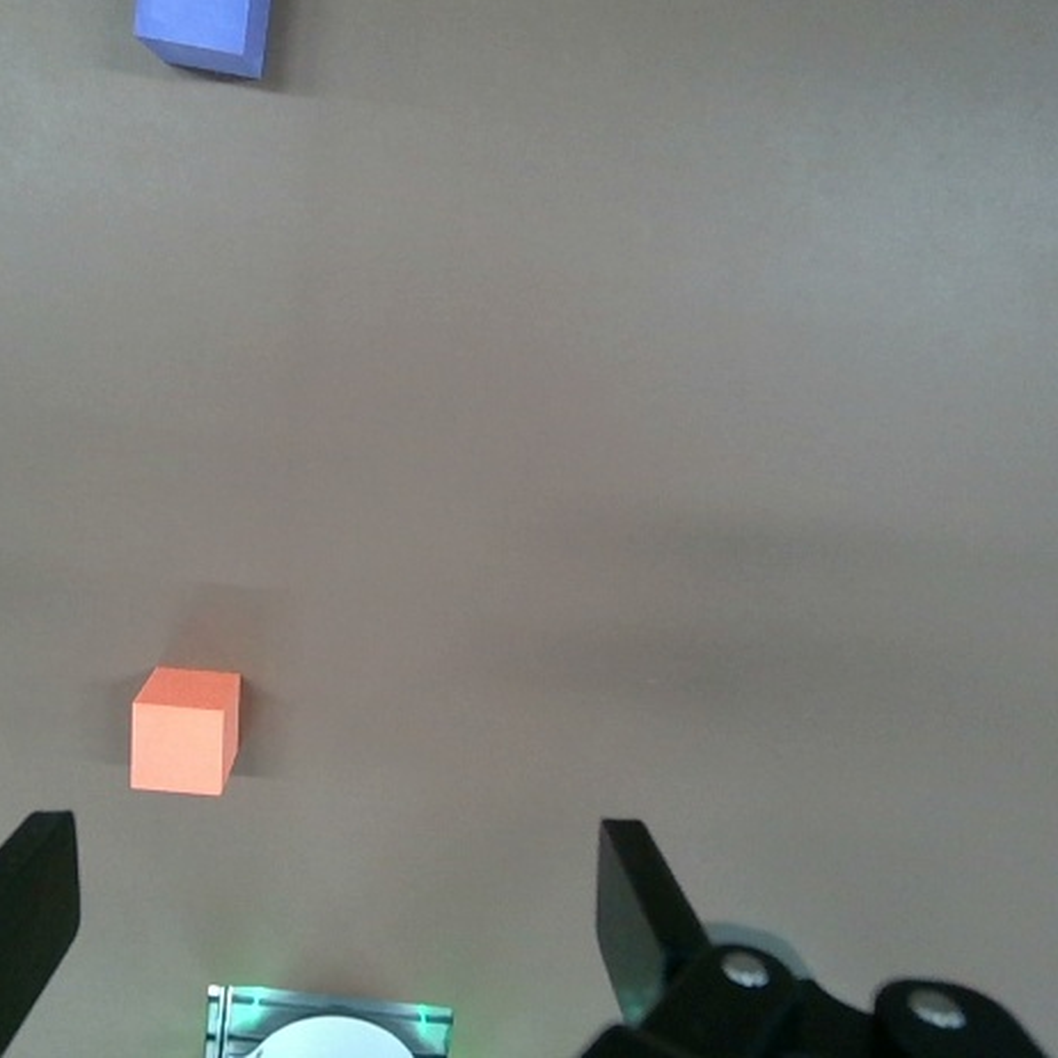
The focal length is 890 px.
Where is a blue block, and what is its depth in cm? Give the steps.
Position in the image: (202, 10)
Endpoints: (135, 9), (267, 19)
Apparent span = √((267 − 135)² + (19 − 9)²) = 132 px
Actual span ≈ 7.0 cm
Depth = focal length × actual span / apparent span = 890 × 7.0 / 132 = 47.2 cm
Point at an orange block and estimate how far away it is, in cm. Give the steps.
Position in the image: (186, 708)
Endpoints: (181, 790), (188, 669)
Apparent span = √((188 − 181)² + (790 − 669)²) = 121 px
Actual span ≈ 8.1 cm
Depth = focal length × actual span / apparent span = 890 × 8.1 / 121 = 59.6 cm
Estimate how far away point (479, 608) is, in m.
0.615
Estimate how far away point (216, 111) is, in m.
0.535
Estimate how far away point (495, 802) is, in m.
0.653
